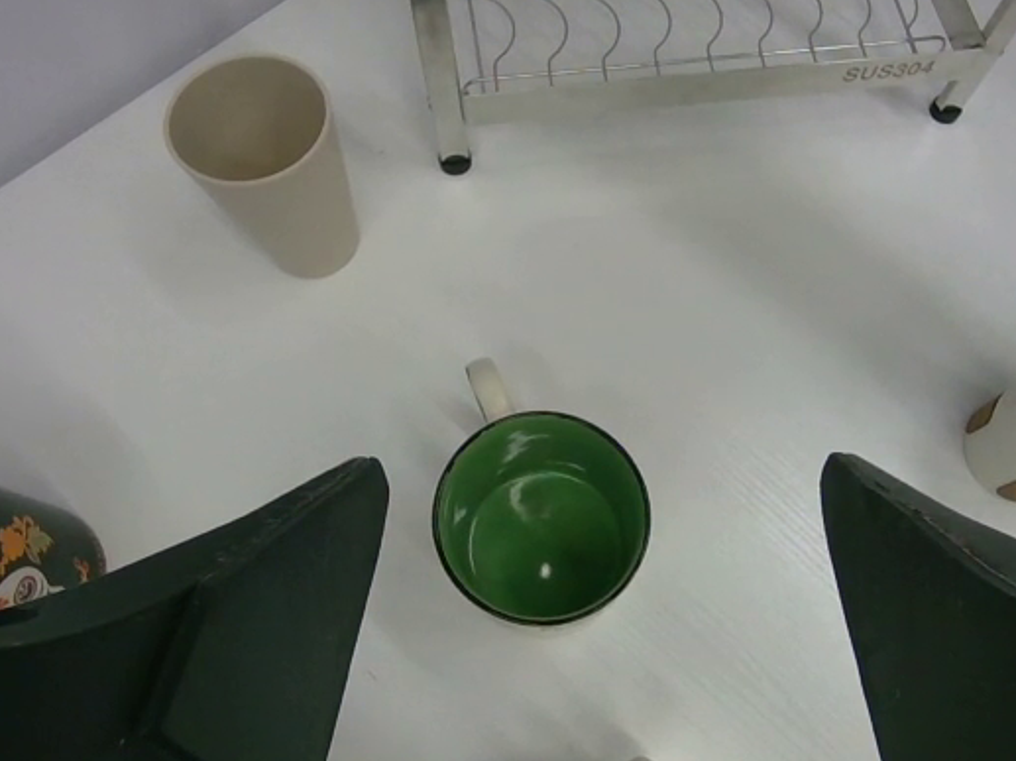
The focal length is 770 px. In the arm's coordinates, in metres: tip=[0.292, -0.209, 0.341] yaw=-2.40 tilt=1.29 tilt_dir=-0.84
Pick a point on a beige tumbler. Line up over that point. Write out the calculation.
Beige tumbler: pixel (252, 128)
Going straight down, the gripper lands at: (587, 613)
Gap right in the picture ≈ -0.205 m
Gap up in the picture ≈ 0.278 m
Picture right, in the arm's axes = (cos(yaw), sin(yaw)) = (cos(-2.40), sin(-2.40)) = (-0.737, -0.675)
Picture up, in the arm's axes = (-sin(yaw), cos(yaw)) = (0.675, -0.737)
Move = gap right × picture right + gap up × picture up = -0.205 × (-0.737, -0.675) + 0.278 × (0.675, -0.737) = (0.339, -0.067) m
Target = tip + move = (0.292, -0.209) + (0.339, -0.067) = (0.631, -0.276) m
Distance to move = √(0.339² + (-0.067)²) = 0.346 m
Already lined up (within 0.02 m)? 0.346 ≥ 0.02, so no
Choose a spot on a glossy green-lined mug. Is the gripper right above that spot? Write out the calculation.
Glossy green-lined mug: pixel (539, 504)
Going straight down, the gripper lands at: (587, 613)
Gap right in the picture ≈ -0.028 m
Gap up in the picture ≈ 0.075 m
Picture right, in the arm's axes = (cos(yaw), sin(yaw)) = (cos(-2.40), sin(-2.40)) = (-0.737, -0.675)
Picture up, in the arm's axes = (-sin(yaw), cos(yaw)) = (0.675, -0.737)
Move = gap right × picture right + gap up × picture up = -0.028 × (-0.737, -0.675) + 0.075 × (0.675, -0.737) = (0.071, -0.036) m
Target = tip + move = (0.292, -0.209) + (0.071, -0.036) = (0.363, -0.245) m
Distance to move = √(0.071² + (-0.036)²) = 0.080 m
Lined up (within 0.02 m)? 0.080 ≥ 0.02, so no
